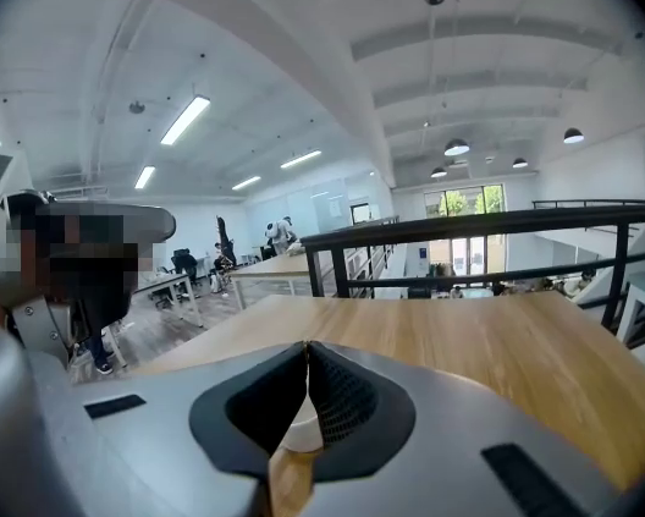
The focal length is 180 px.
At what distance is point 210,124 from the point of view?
3010 millimetres

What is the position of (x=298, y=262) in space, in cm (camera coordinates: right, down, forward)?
(-21.7, 3.4, 166.6)

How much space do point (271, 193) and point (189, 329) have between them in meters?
5.140

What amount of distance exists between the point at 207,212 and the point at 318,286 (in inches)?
244.87

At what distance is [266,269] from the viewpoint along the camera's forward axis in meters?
1.550

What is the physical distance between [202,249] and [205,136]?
3514 mm

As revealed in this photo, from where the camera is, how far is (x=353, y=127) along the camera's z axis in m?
1.932

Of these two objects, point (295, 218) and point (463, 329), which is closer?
point (463, 329)

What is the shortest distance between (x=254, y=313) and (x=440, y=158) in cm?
701.9

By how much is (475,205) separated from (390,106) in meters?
4.073

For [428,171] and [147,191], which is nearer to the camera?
[147,191]

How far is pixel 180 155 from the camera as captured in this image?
12.285ft

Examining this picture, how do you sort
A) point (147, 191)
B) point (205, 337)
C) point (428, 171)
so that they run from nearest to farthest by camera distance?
1. point (205, 337)
2. point (147, 191)
3. point (428, 171)

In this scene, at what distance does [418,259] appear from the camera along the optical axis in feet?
22.143

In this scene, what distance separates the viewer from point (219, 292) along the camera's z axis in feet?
12.088

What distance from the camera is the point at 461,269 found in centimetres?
607.7

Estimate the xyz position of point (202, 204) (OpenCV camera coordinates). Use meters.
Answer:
(-4.007, -1.800, 5.312)

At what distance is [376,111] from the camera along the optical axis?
11.730 feet

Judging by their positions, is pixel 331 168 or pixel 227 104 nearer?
pixel 227 104

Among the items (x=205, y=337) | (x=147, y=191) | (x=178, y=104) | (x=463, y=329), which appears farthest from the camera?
(x=147, y=191)

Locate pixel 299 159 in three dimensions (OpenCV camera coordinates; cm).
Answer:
(-56.0, -254.8, 436.6)

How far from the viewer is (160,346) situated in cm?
172.7

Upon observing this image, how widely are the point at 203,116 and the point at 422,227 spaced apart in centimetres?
436.3
